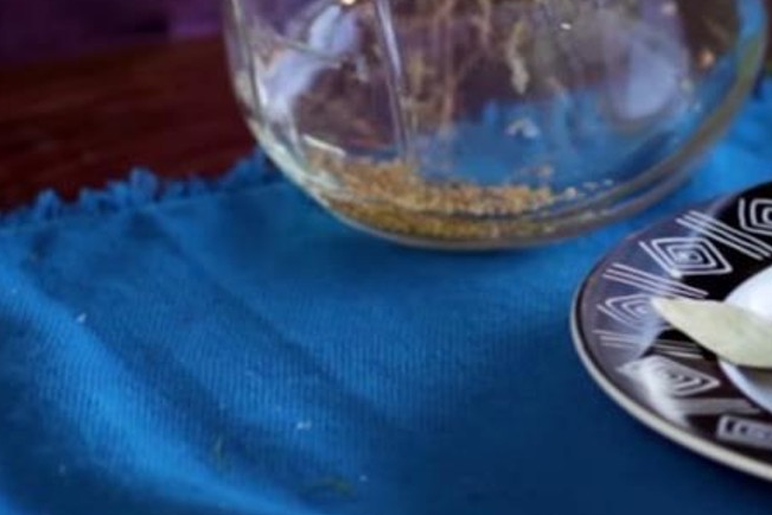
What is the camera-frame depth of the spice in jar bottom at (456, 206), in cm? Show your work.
Edge pixels: (330, 194), (565, 234)
Actual size parallel to the image plane ≈ 5.1 cm
Apparent size = √((565 − 330)² + (234 − 194)²) = 238 px
Focal length ≈ 4330 px
Depth = focal length × actual size ÷ apparent size = 4330 × 5.1 ÷ 238 = 92.8 cm
